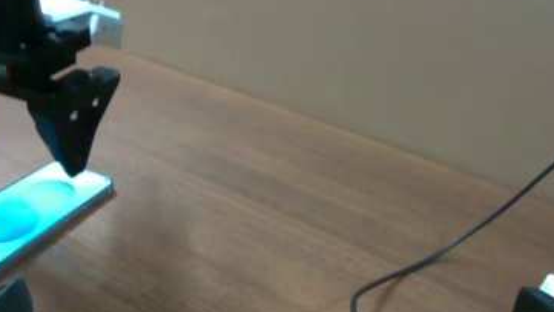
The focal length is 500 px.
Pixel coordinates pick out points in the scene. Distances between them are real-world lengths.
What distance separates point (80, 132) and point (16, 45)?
0.069m

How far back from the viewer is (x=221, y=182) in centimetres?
49.3

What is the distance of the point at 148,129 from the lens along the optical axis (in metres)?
0.562

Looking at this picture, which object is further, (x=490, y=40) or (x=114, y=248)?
(x=490, y=40)

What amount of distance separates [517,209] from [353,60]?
0.255 m

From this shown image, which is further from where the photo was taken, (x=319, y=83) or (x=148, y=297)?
(x=319, y=83)

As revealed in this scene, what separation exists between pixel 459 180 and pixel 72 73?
443mm

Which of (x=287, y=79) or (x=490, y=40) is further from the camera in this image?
(x=287, y=79)

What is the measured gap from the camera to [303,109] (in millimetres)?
682

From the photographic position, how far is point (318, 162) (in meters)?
0.563

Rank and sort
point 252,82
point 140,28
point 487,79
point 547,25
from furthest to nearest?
point 140,28, point 252,82, point 487,79, point 547,25

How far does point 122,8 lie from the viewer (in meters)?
0.761

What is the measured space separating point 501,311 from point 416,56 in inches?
12.07

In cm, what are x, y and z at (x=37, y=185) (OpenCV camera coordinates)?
(-20.4, 2.5, 42.2)

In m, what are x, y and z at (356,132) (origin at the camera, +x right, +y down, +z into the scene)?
(0.105, -0.031, 0.655)

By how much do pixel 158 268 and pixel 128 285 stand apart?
0.028m

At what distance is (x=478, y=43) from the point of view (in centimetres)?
55.2

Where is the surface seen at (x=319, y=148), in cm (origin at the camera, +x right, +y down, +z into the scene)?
(5.1, -1.0, 59.6)

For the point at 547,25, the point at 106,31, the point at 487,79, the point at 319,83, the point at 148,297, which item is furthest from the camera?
the point at 319,83

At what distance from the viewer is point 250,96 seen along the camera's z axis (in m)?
0.705

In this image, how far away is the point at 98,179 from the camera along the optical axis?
0.446 m

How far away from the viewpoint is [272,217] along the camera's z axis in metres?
0.454

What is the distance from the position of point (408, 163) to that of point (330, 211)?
164 mm
